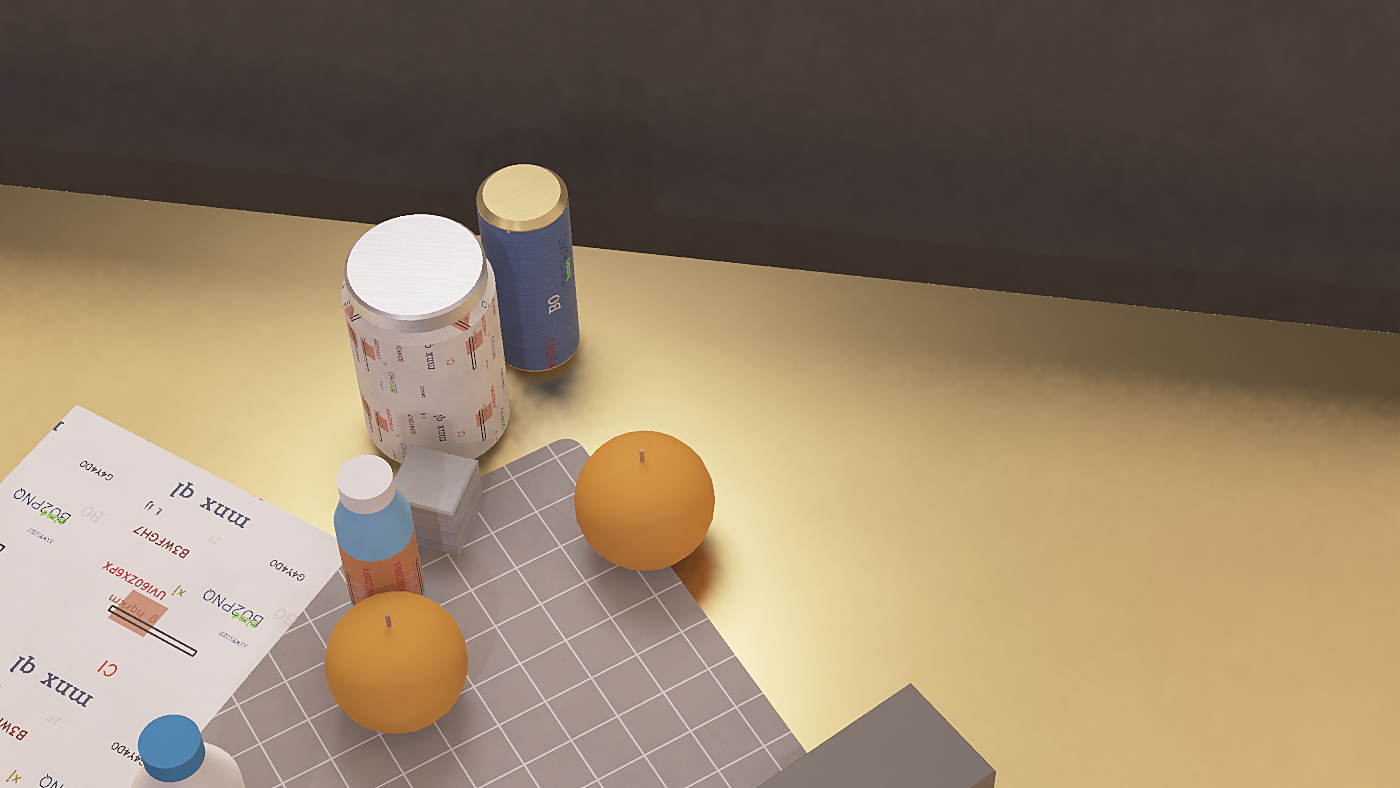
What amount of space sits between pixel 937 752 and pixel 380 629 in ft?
0.988

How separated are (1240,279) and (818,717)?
490 millimetres

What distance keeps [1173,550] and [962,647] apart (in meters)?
0.141

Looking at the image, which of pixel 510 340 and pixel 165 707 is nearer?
pixel 165 707

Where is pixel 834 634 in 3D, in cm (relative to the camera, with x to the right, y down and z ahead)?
(7.6, 13.5, 141.9)

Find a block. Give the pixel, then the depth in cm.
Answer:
[440,496], 143.2 cm

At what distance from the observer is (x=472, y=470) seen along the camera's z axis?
1445 millimetres

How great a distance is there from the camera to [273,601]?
1.439m

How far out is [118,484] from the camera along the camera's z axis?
58.80 inches

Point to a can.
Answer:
(531, 264)

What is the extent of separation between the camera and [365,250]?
1.422 metres

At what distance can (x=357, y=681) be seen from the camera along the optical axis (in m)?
1.335

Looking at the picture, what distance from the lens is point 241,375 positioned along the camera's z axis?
1546mm

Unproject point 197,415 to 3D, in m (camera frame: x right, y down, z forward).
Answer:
(-0.304, 0.013, 1.526)

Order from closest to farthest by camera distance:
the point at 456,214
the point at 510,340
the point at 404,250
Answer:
the point at 404,250 → the point at 510,340 → the point at 456,214

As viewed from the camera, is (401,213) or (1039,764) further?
(401,213)

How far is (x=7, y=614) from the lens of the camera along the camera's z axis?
1436 mm

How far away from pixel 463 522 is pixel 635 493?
0.115 meters

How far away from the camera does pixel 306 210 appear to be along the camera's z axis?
5.834ft
